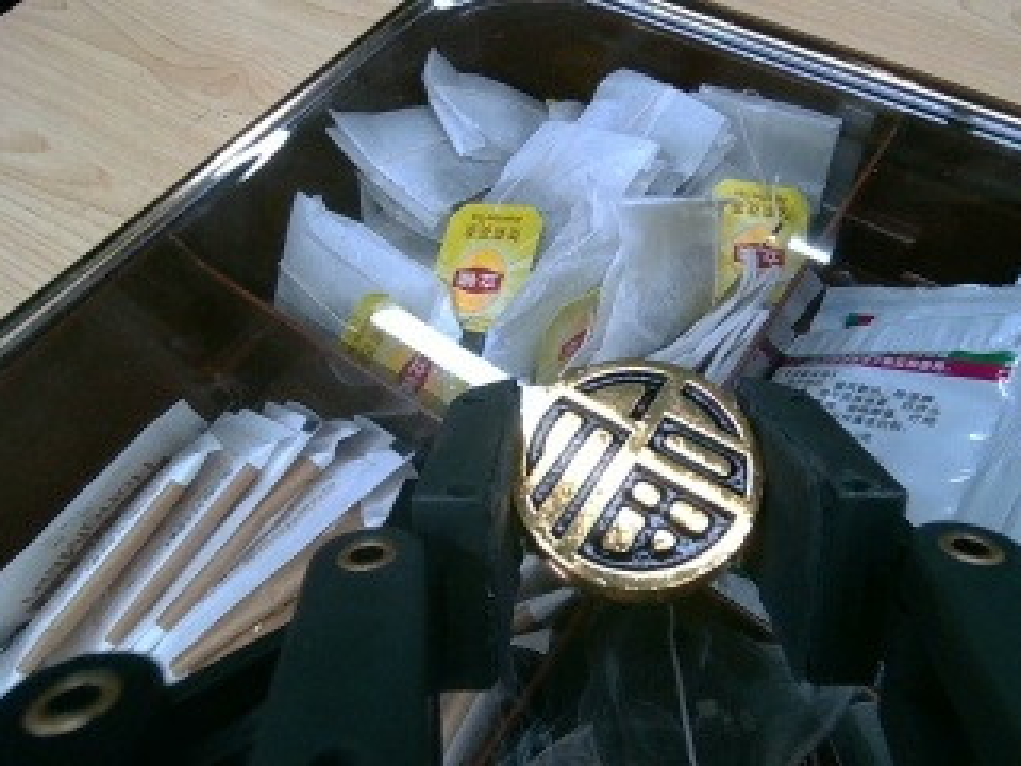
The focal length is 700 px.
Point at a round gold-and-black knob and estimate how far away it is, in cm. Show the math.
Location: (636, 480)
Edges: (638, 362), (638, 595)
Size in the image = 595 - 362 = 233 px
Actual size ≈ 3.1 cm
Distance from the camera = focal length * actual size / size in the image = 700 * 3.1 / 233 = 9.3 cm
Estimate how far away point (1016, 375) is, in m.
0.14
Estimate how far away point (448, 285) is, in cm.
16.5
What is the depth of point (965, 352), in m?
0.14
